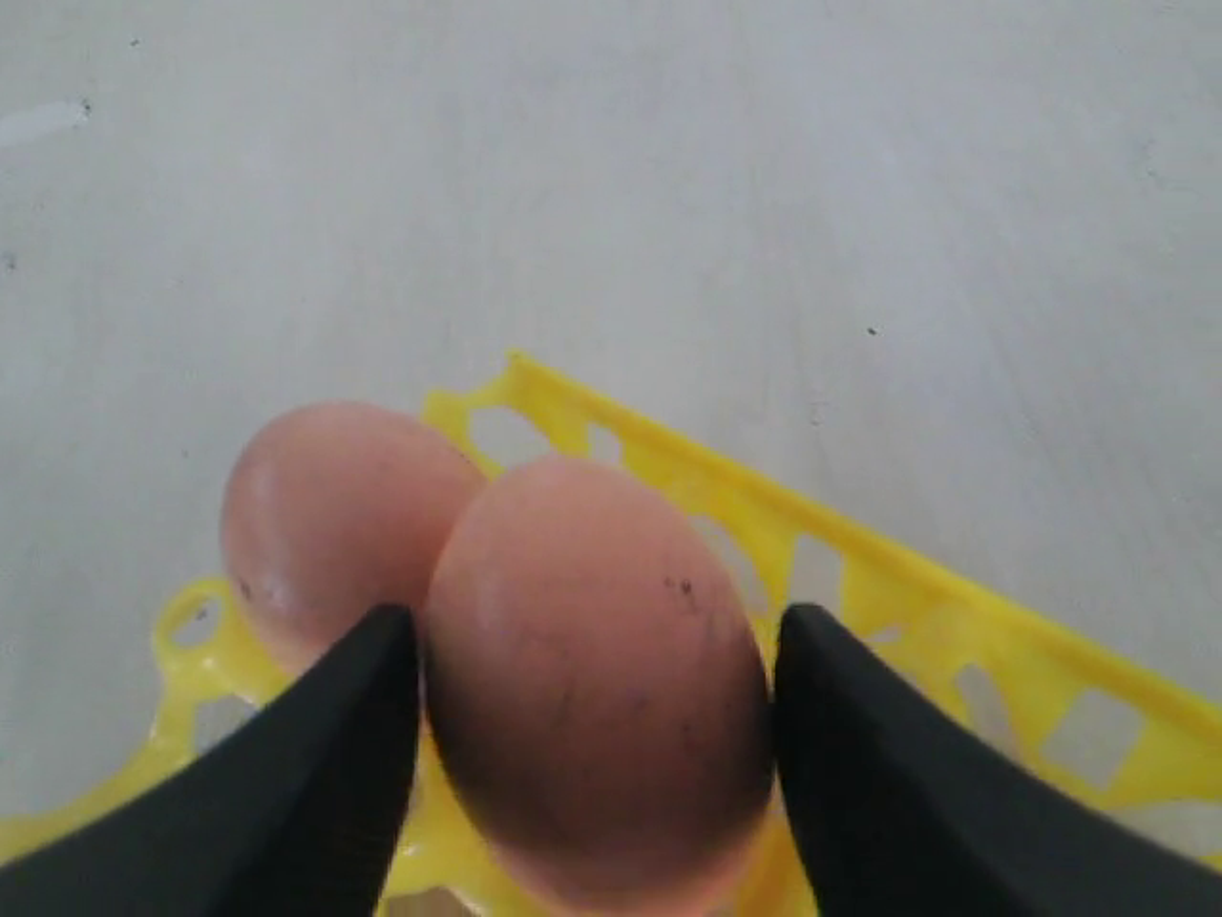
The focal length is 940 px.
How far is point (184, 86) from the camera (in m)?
0.341
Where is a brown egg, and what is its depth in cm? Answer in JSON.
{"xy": [596, 686], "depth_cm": 9.7}
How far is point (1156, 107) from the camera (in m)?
0.241
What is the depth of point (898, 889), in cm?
8.3
